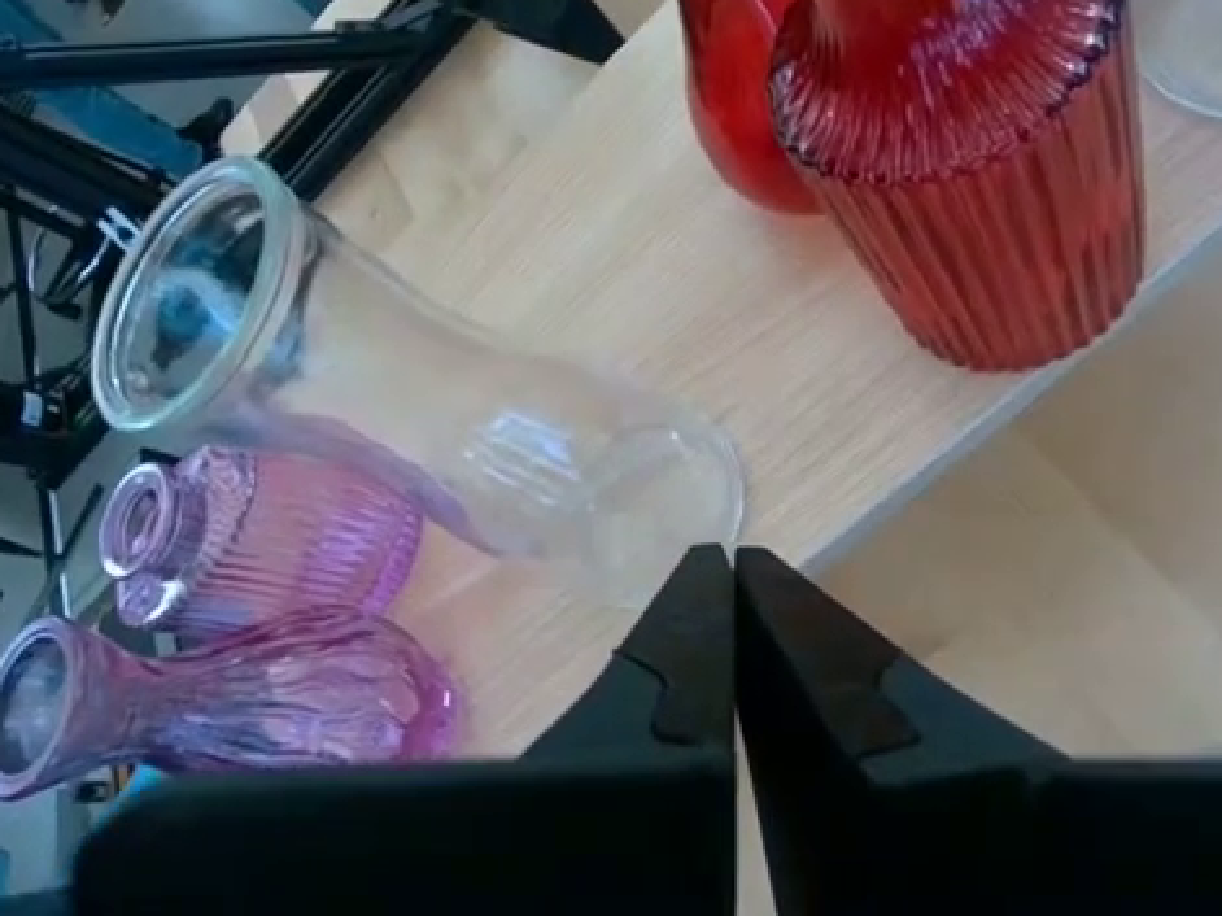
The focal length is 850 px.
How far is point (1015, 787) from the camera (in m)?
0.04
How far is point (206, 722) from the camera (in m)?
0.20
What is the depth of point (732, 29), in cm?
19.9
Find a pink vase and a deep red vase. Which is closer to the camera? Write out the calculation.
Pink vase: at (315, 694), depth: about 21.3 cm
Deep red vase: at (950, 84), depth: about 12.4 cm
Compare the depths: 12.4 < 21.3
Closer: deep red vase
